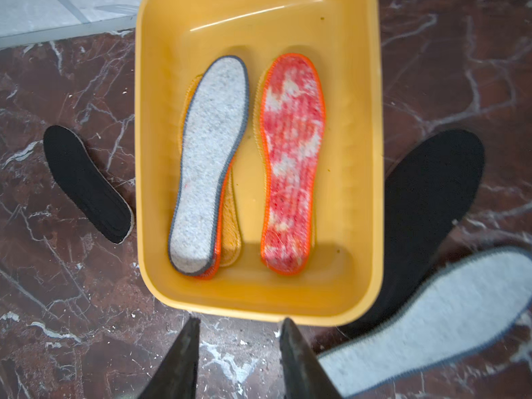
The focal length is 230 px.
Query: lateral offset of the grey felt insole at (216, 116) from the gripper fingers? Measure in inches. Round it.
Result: 1 inch to the left
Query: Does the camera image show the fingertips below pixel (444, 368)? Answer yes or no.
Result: No
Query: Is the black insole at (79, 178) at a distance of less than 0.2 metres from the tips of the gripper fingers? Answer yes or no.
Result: No
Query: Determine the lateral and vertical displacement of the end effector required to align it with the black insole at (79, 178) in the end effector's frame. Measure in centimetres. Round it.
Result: Left by 26 centimetres, then down by 5 centimetres
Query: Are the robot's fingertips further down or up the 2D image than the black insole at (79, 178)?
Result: Down
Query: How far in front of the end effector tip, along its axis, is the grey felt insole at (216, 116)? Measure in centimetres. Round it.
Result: 23 centimetres
